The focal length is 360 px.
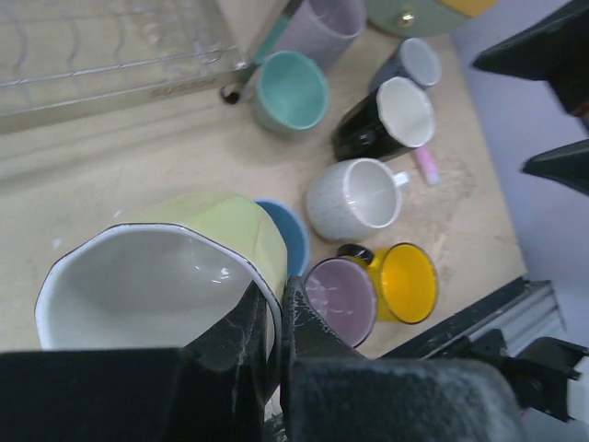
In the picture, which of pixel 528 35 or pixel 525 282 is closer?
pixel 528 35

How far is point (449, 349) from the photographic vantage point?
1.713ft

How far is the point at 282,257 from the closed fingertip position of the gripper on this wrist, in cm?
1.1

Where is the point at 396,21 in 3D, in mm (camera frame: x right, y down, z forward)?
(148, -309, 542)

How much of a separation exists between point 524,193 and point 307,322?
72.2 cm

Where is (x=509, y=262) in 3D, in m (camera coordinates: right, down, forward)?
(0.380, 0.070, 0.642)

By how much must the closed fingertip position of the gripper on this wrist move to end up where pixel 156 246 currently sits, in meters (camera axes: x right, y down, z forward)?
(-0.051, -0.016, 0.001)

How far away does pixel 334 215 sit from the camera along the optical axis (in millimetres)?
383

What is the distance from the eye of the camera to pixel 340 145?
1.497ft

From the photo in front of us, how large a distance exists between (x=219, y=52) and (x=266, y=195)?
0.182 m

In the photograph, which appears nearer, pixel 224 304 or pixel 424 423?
pixel 424 423

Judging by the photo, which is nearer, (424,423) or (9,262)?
(424,423)

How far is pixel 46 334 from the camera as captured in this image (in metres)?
0.113

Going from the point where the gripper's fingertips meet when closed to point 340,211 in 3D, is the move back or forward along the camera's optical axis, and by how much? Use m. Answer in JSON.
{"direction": "forward", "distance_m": 0.227}

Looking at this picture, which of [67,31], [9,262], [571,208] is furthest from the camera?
[571,208]

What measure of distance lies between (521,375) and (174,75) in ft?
1.733

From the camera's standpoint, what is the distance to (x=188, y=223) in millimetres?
111

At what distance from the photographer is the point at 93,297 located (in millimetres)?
131

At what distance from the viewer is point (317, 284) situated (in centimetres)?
39.5

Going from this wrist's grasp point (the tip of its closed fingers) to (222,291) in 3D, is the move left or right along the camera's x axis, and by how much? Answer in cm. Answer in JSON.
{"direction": "left", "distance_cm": 2.8}

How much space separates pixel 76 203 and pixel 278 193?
0.680 ft

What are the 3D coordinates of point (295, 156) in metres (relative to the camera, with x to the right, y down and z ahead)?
(-0.004, -0.086, 0.452)

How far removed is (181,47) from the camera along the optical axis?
1.322ft

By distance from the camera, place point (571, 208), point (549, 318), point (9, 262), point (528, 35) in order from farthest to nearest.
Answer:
point (549, 318) → point (571, 208) → point (9, 262) → point (528, 35)

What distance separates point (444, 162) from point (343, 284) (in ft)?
1.117

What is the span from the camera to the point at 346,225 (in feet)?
1.250

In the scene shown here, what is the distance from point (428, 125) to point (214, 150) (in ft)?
0.817
